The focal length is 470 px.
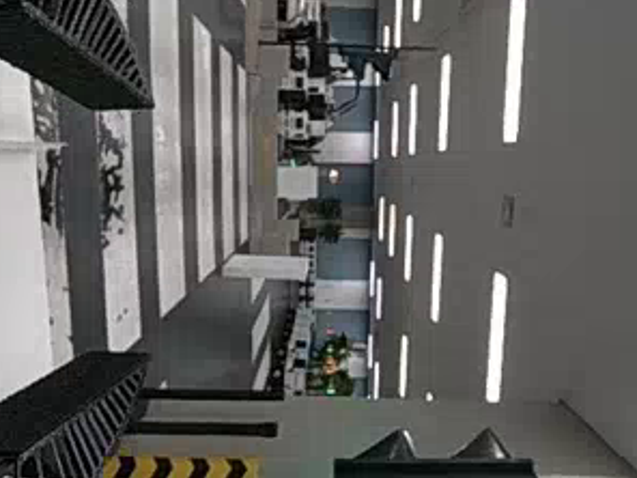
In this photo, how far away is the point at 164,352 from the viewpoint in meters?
3.256

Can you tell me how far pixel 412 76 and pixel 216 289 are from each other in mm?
5741

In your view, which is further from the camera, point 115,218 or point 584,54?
point 584,54

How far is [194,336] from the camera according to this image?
4.004 m

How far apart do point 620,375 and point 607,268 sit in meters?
0.578

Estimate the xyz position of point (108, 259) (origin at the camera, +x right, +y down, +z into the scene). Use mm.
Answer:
(-1089, 105, 2417)

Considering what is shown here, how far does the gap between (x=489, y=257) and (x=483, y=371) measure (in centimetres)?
113.0

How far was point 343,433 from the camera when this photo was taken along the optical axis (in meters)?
2.694

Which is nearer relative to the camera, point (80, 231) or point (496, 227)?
point (80, 231)

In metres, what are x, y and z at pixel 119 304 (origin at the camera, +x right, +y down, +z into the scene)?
(-1.092, 0.360, 2.560)

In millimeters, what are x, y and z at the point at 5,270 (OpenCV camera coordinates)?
(-383, 38, 567)

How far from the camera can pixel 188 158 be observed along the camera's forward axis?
12.216 ft

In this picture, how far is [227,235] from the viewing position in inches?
204.68

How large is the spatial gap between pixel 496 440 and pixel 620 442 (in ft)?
3.592

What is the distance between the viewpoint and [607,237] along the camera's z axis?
8.511 ft

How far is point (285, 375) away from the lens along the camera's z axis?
937.2cm

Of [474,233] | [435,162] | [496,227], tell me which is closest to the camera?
[496,227]

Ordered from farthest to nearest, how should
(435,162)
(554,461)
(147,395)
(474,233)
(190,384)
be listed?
(435,162)
(474,233)
(190,384)
(147,395)
(554,461)

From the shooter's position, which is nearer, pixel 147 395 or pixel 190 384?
pixel 147 395

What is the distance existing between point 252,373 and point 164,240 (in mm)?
4373

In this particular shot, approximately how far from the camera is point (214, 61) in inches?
176.49

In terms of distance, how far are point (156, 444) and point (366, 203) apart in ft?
37.181

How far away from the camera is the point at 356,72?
6.362 m
